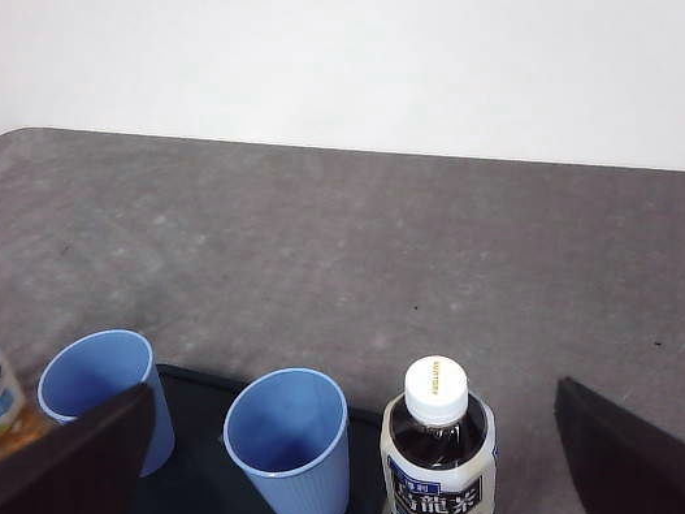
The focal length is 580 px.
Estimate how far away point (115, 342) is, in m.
0.471
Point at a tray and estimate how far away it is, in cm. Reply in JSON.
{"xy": [209, 501], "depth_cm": 46.5}
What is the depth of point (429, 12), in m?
0.691
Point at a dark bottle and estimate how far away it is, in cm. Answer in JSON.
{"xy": [439, 482], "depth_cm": 29.1}
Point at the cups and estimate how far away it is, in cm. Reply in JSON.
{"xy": [98, 385], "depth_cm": 47.9}
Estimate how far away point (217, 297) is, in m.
0.645
